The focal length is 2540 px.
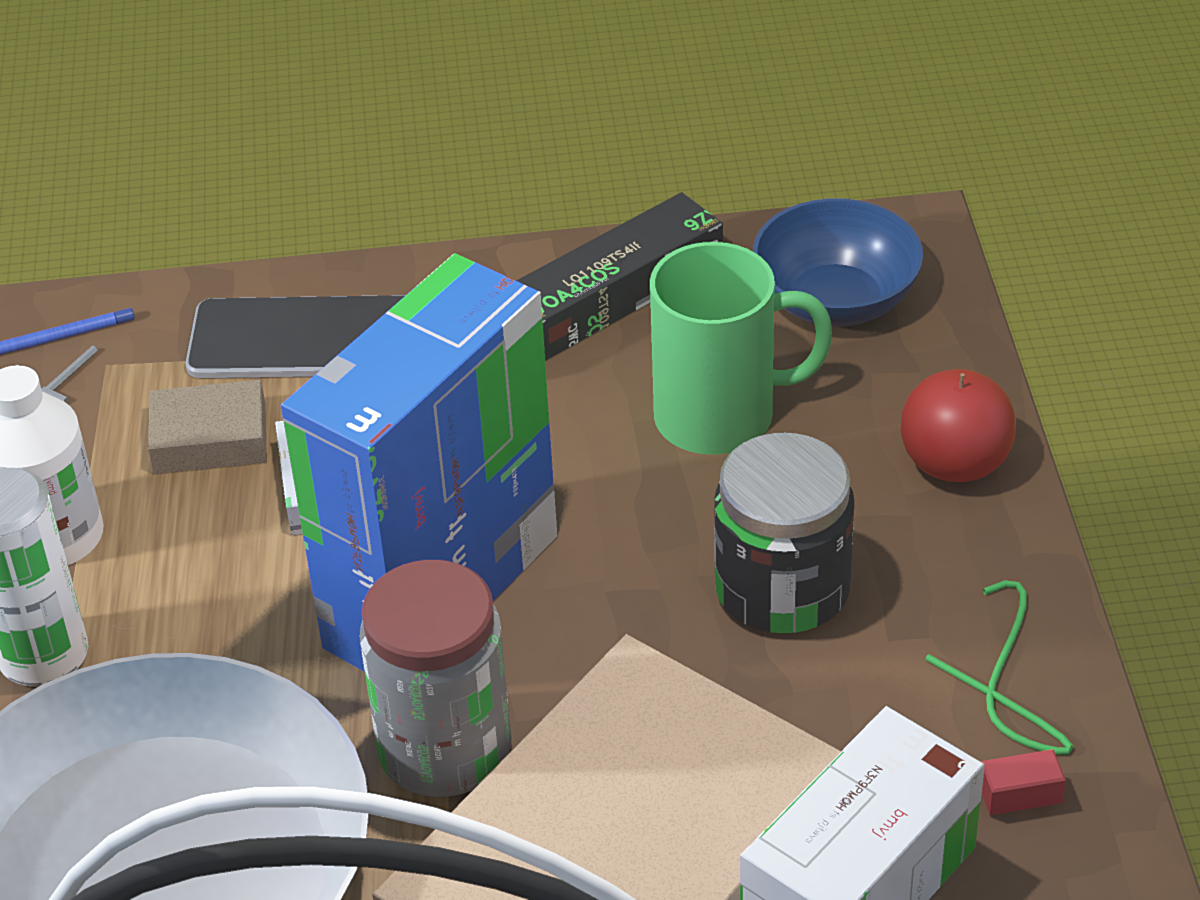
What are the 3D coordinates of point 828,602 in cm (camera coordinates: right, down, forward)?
(13.2, 8.8, 146.8)

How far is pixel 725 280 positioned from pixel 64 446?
41.6cm

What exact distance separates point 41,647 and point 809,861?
465 mm

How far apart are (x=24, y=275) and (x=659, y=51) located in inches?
33.14

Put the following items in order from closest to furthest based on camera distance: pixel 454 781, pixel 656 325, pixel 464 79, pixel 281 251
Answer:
1. pixel 454 781
2. pixel 656 325
3. pixel 281 251
4. pixel 464 79

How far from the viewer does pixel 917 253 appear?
1.661 metres

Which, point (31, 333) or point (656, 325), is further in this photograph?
point (31, 333)

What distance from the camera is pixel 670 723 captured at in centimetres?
140.3

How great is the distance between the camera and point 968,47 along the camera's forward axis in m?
3.187

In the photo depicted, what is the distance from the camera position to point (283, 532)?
1.554 metres

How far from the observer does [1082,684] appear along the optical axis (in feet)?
4.745

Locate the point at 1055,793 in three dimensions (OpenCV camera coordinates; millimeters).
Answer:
(247, 186, 1378)

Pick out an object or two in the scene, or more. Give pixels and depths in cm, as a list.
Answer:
- jar [783,533]: 142.0 cm
- can [35,587]: 141.4 cm

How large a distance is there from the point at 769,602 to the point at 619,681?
10.1 centimetres

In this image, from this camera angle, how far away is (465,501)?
142.9 cm

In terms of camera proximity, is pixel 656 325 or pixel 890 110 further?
pixel 890 110

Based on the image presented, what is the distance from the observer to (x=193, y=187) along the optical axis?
3042 mm

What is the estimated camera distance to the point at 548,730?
4.603ft
